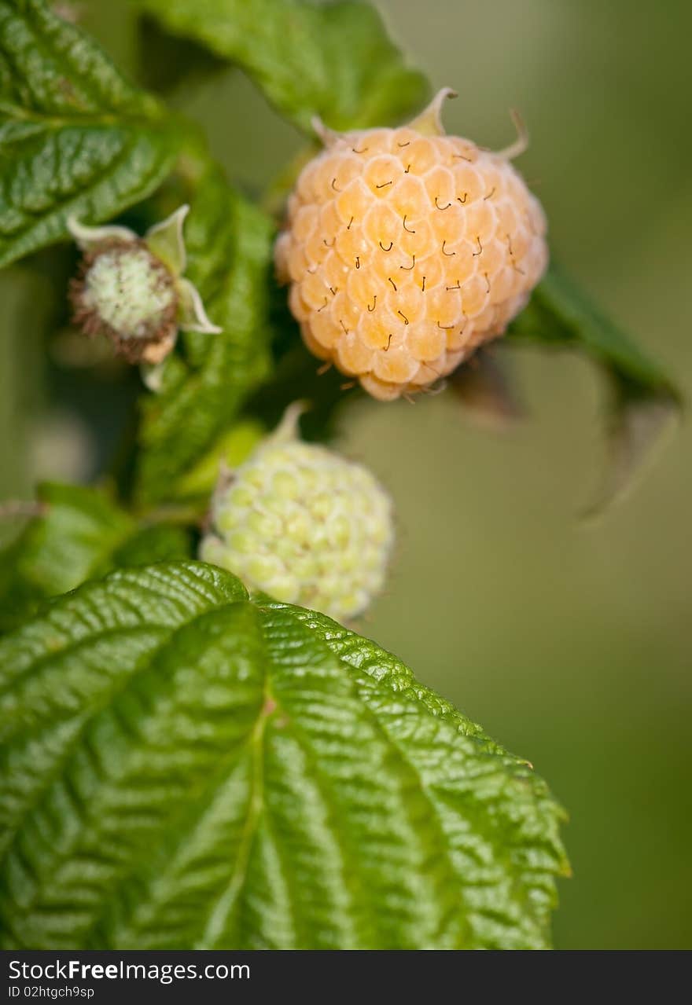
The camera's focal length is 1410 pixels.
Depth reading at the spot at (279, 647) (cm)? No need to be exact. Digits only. 9
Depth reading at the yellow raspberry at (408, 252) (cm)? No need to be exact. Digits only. 10
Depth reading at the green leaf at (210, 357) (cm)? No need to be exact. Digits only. 11
